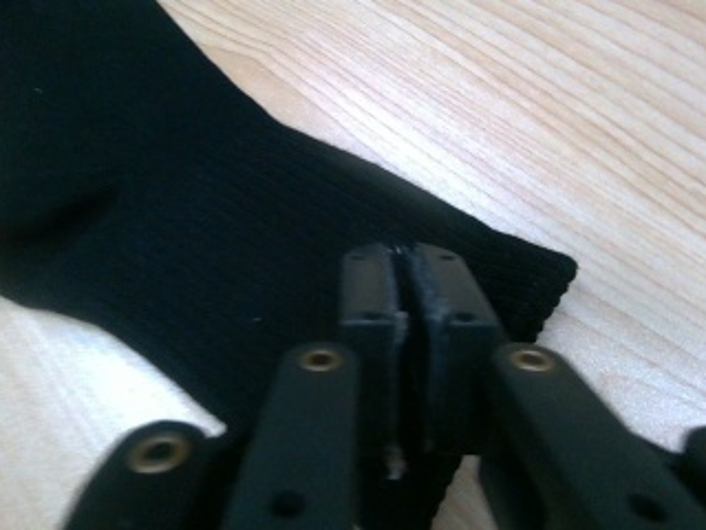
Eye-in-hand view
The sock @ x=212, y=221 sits 4.5 in from the camera.
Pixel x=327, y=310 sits 3.9 in from the camera.
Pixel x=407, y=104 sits 5.7 in from the camera.
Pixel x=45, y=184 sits 5.0 in from the camera.
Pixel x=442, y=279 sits 3.4 in from the camera.
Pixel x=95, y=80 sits 6.1 in from the camera.
